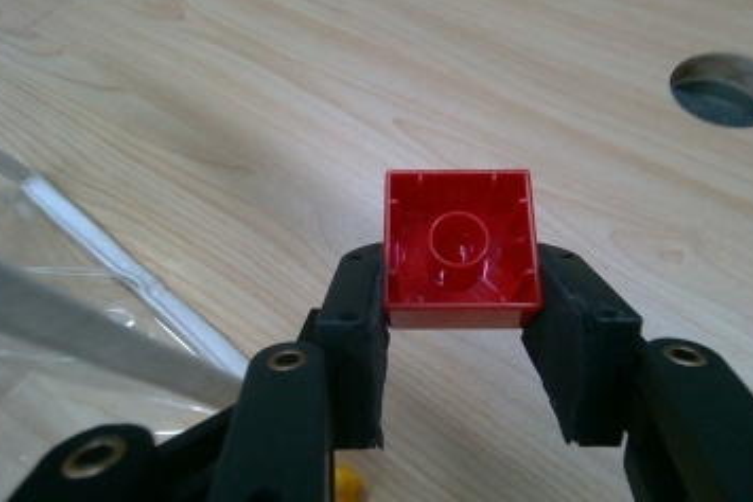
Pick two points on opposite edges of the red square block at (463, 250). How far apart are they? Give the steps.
Physical size ≈ 3.3 cm
Edges: (463, 170), (463, 327)
Apparent size = 327 − 170 = 157 px
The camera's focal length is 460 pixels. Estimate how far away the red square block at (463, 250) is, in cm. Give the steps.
Distance from the camera = focal length × physical size ÷ apparent size = 460 × 3.3 ÷ 157 = 9.7 cm
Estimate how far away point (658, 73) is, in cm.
22.5
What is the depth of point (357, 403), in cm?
7.4
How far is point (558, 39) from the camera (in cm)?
24.4
